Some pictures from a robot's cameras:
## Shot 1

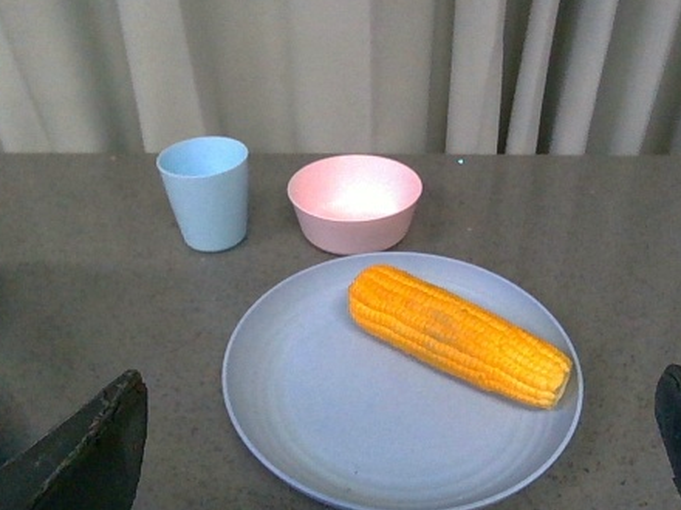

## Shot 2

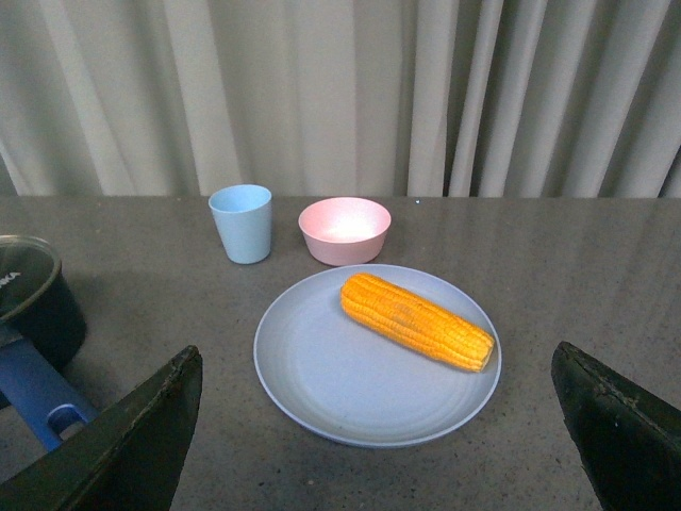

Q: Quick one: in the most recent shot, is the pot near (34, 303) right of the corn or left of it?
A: left
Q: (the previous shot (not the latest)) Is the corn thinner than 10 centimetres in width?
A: yes
